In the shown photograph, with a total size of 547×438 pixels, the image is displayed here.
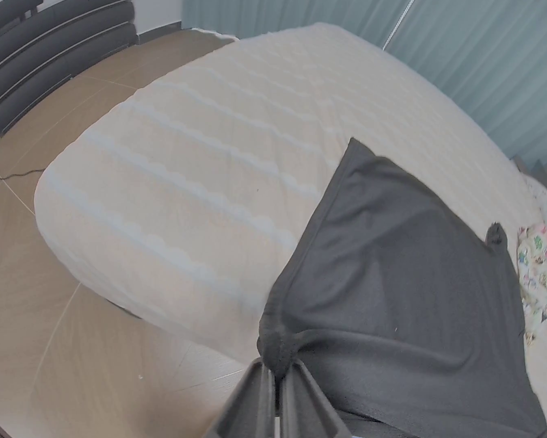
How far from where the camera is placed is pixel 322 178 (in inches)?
11.24

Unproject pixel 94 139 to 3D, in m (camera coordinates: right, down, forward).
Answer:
(-0.236, -0.114, 0.225)

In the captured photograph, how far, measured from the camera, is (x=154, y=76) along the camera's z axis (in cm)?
106.5

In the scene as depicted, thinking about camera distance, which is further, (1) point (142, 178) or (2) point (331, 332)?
(1) point (142, 178)

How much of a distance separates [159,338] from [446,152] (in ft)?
3.080

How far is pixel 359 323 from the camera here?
196 mm

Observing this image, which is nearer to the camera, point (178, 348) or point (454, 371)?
point (454, 371)

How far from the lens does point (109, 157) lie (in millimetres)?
220

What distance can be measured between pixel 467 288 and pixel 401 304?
164mm

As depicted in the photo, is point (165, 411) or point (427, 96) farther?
point (427, 96)

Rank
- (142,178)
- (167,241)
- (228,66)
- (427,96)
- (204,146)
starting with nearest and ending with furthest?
(167,241) → (142,178) → (204,146) → (228,66) → (427,96)

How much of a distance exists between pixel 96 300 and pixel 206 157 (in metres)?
0.580

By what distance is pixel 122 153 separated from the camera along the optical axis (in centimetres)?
22.7

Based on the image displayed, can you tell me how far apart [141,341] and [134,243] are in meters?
0.470

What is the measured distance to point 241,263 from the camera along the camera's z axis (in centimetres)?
20.4

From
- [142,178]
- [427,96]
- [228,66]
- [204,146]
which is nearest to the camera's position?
[142,178]

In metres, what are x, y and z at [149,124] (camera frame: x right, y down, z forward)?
(-0.169, -0.135, 0.259)

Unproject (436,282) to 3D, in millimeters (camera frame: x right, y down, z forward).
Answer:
(240, 85, 251)

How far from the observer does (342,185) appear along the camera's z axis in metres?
0.280

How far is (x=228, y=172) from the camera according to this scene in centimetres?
25.3

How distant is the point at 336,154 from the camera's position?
0.319 m

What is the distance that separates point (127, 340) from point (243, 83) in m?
0.683

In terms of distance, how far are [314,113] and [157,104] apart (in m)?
0.258
